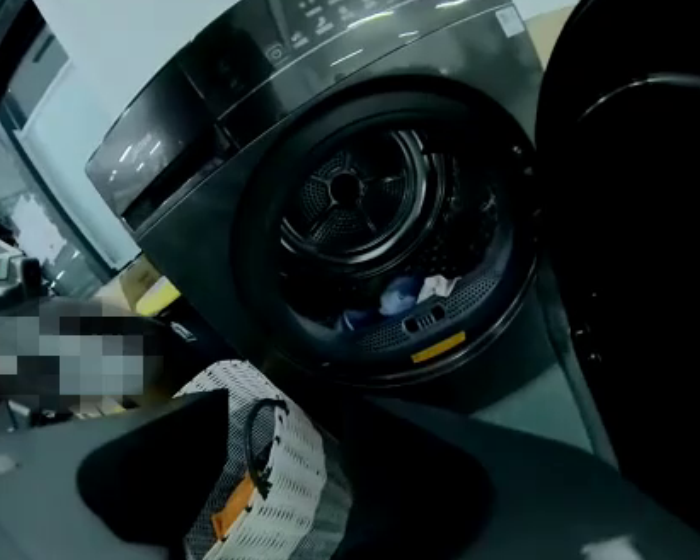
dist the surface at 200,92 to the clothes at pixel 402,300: 449 mm
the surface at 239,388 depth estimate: 555 mm
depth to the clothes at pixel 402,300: 493 mm
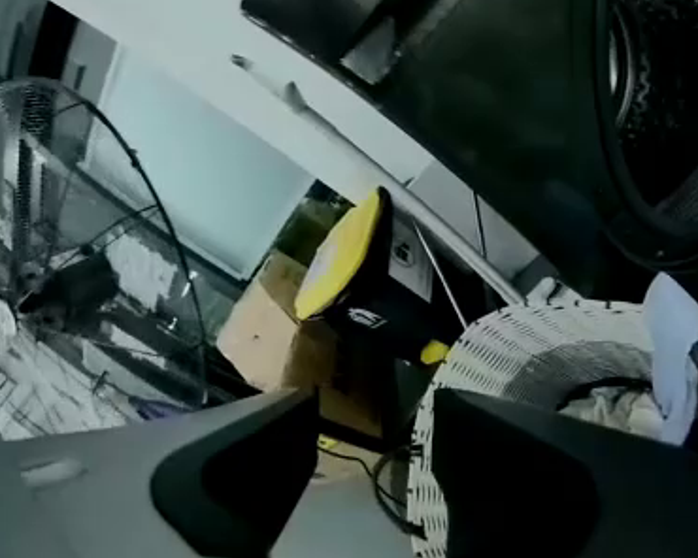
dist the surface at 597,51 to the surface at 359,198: 867 mm
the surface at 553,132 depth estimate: 174 mm
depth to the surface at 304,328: 1063 mm
